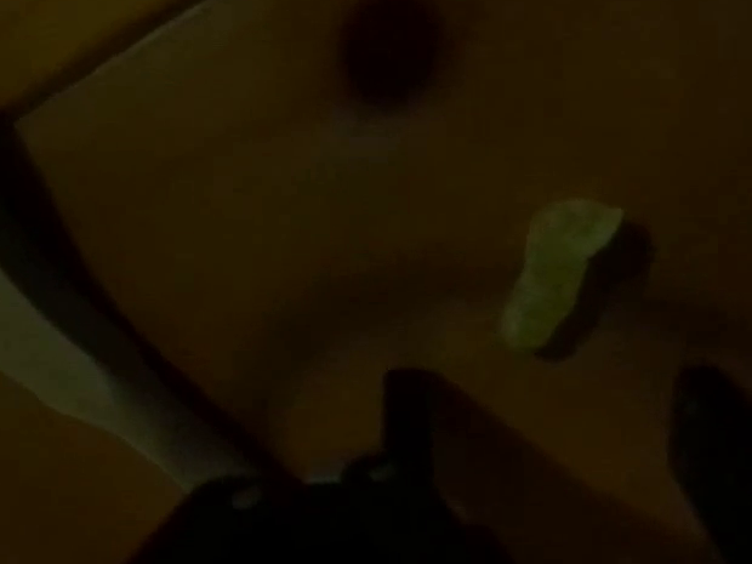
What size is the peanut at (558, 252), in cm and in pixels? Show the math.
Real size ≈ 3.0 cm
Opposite edges: (506, 344), (589, 200)
Size in the image = √((589 - 506)² + (344 - 200)²) = 166 px
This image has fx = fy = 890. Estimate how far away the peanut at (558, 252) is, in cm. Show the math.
Distance from the camera = focal length · real size / size in the image = 890 · 3.0 / 166 = 16.1 cm
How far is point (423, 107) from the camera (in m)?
0.142
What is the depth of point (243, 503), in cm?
11.5
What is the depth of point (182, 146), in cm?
14.7
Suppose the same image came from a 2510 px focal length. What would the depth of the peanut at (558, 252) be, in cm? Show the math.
Distance from the camera = focal length · real size / size in the image = 2510 · 3.0 / 166 = 45.4 cm
